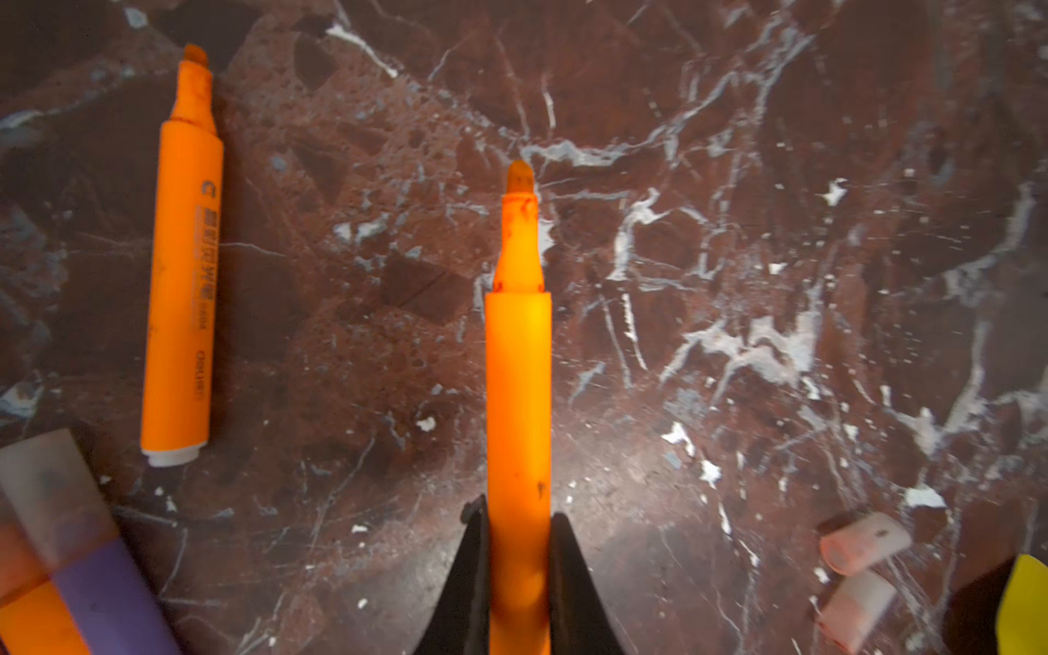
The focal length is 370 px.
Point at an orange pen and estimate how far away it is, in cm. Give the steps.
Pixel: (176, 392)
Endpoints: (173, 465), (195, 46)
Size in the image = √((195 - 173)² + (465 - 46)²) = 420 px
Actual size ≈ 12.8 cm
Depth = focal length × actual size / size in the image = 370 × 12.8 / 420 = 11.3 cm
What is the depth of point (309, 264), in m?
0.131
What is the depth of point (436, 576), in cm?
14.1
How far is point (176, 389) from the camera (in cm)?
11.2
